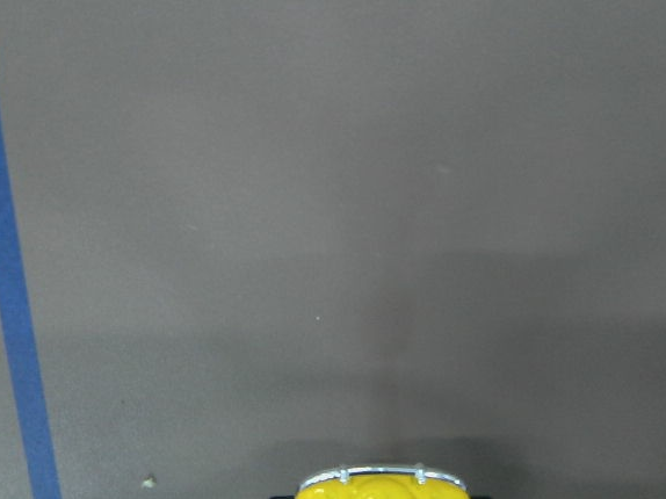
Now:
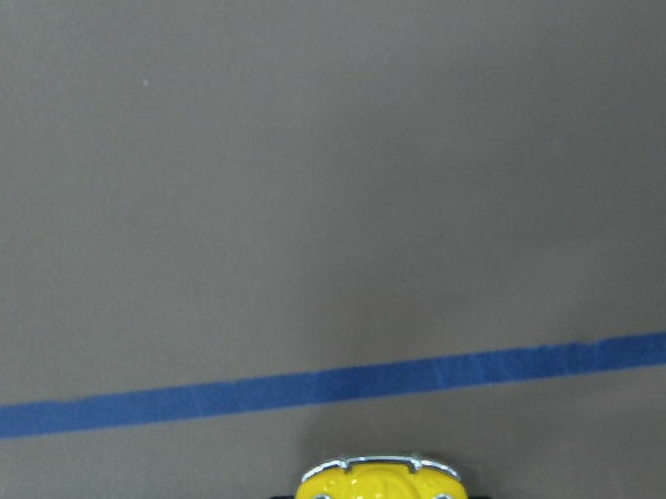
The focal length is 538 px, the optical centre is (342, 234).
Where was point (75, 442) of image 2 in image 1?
out of view
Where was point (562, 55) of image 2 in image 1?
[663, 324]
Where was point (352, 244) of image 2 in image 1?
[461, 446]
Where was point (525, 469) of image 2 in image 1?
out of view
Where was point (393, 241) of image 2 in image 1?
[495, 447]
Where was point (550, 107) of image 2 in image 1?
[644, 362]
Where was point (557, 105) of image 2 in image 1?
[650, 361]
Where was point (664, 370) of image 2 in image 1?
out of view
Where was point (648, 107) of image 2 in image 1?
out of view
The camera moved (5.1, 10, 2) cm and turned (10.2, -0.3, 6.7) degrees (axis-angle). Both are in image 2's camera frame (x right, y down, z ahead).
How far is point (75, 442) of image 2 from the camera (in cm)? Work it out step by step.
In image 1: out of view, so can't triangulate
Depth ≈ 15.9 cm
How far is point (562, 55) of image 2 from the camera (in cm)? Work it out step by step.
In image 1: (663, 324)
Lens distortion: small
Corrected for the turn = (663, 324) rotated by (-10.2, 0.3, -6.7) degrees = (695, 386)
Shift in y = 386 - 55 = 331 px
Pixels from centre = 386 - 234 = 152 px
Depth = (focal length * move down - pixels from centre * move ahead) / shift = (538 * 10 - 152 * 2) / 331 = (5380 - 304) / 331 = 5076 / 331 = 15.3 cm
